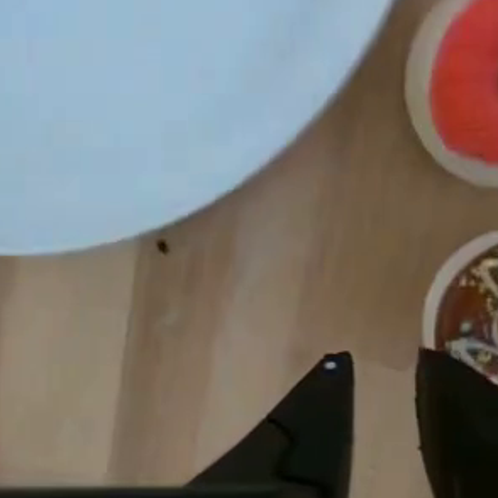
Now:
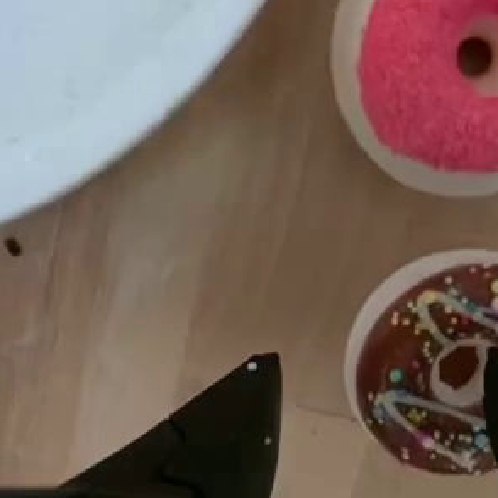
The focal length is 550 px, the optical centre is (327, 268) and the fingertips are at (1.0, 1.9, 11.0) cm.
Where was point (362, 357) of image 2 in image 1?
[439, 312]
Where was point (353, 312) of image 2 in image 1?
[426, 282]
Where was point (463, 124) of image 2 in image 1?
out of view
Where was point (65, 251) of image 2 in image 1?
[201, 246]
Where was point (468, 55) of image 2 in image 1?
out of view
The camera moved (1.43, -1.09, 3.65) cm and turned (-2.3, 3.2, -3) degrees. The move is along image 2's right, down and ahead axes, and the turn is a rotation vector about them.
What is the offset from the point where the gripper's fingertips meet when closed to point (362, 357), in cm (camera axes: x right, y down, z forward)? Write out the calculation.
In image 1: (439, 312)
Lens distortion: small
With the camera's turn undone = (439, 312) rotated by (2.3, -3.2, 3) degrees = (405, 294)
Parallax in y = 294 - 357 = -63 px
Pixels from centre = 294 - 268 = 26 px
Depth = (focal length × move down - pixels from centre × move ahead) / parallax = (550 × (-1.09) - 26 × 3.65) / (-63) = (-599.5 - 94.9) / (-63) = -694.4 / (-63) = 11.0 cm
Right of the camera = (x - centre x) × depth / focal length = (362 - 327) × 11.0 / 550 = 0.7 cm
Down from the camera = (y - centre y) × depth / focal length = (357 - 268) × 11.0 / 550 = 1.8 cm
From the fingertips = (right, down, depth) - fingertips = (0.7, 1.8, 11.0) - (1.0, 1.9, 11.0) = (-0.3, -0.1, 0.0) cm
Would the fingertips close on that exact spot? yes
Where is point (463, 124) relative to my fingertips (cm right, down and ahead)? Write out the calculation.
In image 1: out of view, so can't triangulate
Depth ≈ 9.3 cm
Right of the camera = (x - centre x) × depth / focal length = (463 - 327) × 9.3 / 550 = 2.3 cm
Down from the camera = (y - centre y) × depth / focal length = (124 - 268) × 9.3 / 550 = -2.4 cm
From the fingertips = (right, down, depth) - fingertips = (2.3, -2.4, 9.3) - (1.0, 1.9, 11.0) = (1.3, -4.3, -1.7) cm
Would the fingertips close on that exact spot? no
